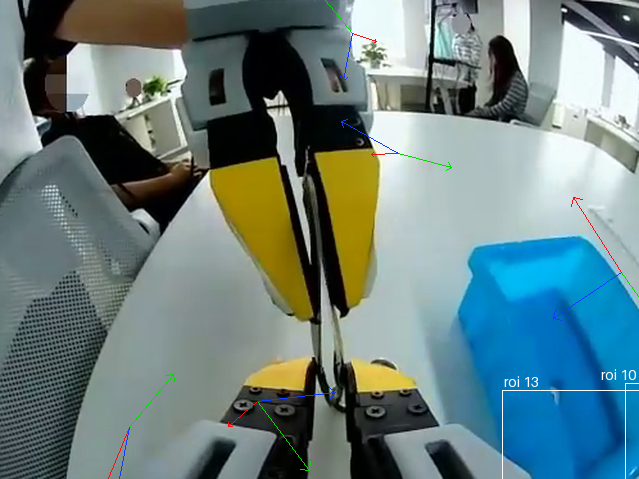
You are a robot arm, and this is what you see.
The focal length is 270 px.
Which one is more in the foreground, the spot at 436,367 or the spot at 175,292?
the spot at 436,367

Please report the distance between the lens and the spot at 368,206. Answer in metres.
0.079 metres

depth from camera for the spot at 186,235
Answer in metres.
0.255 metres

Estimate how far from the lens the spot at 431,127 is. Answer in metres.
0.498 metres

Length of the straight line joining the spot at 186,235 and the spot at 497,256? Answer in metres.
0.269 metres

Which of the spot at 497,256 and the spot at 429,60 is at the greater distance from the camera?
the spot at 429,60

